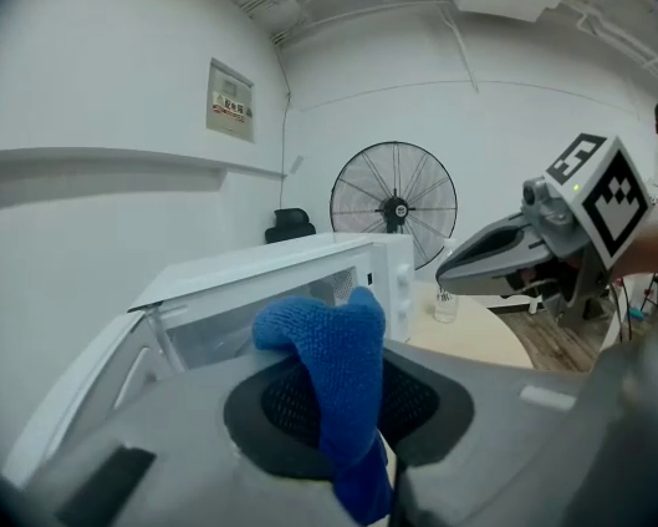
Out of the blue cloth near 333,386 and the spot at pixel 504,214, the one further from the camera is the spot at pixel 504,214.
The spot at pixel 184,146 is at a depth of 0.77 meters.
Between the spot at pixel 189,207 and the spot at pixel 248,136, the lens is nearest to the spot at pixel 189,207.
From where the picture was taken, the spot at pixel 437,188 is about 0.96 meters away.
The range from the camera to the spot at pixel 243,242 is 1.33 meters.
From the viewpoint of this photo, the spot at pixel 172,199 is 0.87 meters away.
